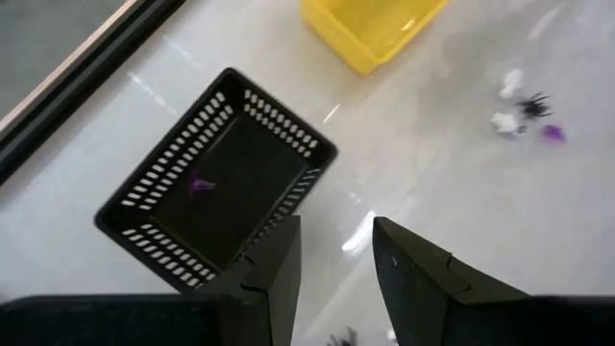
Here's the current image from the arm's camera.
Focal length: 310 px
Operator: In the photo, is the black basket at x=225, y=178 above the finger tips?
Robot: Yes.
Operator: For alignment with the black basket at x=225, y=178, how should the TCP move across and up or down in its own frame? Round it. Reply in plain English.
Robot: The in-plane displacement from the gripper axis to the black basket at x=225, y=178 amounts to 9 cm to the left and 4 cm down.
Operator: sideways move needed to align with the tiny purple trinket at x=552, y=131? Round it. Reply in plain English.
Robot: From here, 24 cm to the right.
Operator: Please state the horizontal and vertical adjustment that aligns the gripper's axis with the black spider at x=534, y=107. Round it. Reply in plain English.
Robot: Needs 23 cm to the right and 1 cm up to point at the black spider at x=534, y=107.
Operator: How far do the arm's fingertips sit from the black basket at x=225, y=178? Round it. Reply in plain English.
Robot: 19 cm.
